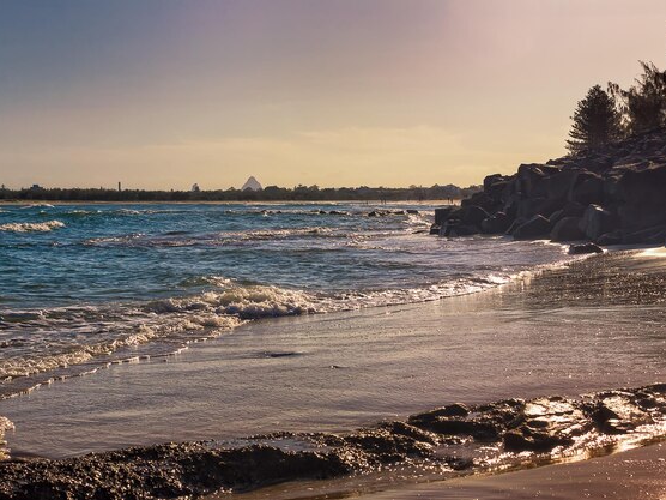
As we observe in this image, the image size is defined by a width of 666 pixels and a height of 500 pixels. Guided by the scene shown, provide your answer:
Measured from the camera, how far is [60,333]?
10.3m

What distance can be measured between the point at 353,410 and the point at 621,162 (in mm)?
27379

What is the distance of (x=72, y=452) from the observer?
5.02 meters

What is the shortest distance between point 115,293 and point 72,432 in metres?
9.17

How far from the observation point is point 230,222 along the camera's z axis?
5712 centimetres

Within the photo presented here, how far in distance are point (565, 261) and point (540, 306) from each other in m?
8.47

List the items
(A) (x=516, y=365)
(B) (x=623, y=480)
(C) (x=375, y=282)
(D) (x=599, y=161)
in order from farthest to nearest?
(D) (x=599, y=161) > (C) (x=375, y=282) > (A) (x=516, y=365) > (B) (x=623, y=480)

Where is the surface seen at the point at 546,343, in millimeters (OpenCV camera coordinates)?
(2131, 931, 8279)

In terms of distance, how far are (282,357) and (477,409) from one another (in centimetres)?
304

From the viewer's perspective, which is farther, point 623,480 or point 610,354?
point 610,354

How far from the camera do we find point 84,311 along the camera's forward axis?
476 inches

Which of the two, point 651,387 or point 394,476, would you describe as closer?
point 394,476

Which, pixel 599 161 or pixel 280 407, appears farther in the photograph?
pixel 599 161

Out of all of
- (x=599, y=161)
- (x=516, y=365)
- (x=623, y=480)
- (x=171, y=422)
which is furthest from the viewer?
(x=599, y=161)

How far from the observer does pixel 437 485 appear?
4.15m

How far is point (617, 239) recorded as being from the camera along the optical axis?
23514mm

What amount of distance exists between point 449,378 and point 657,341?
2.50m

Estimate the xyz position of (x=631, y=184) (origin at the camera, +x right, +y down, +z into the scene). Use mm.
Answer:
(8690, -1916, 24111)

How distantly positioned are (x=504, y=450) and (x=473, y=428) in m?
0.40

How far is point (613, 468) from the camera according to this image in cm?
419

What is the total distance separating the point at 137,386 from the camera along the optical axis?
7.02m

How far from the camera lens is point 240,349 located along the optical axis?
899cm

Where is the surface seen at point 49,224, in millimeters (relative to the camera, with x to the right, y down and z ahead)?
(-15879, -1410, 47141)
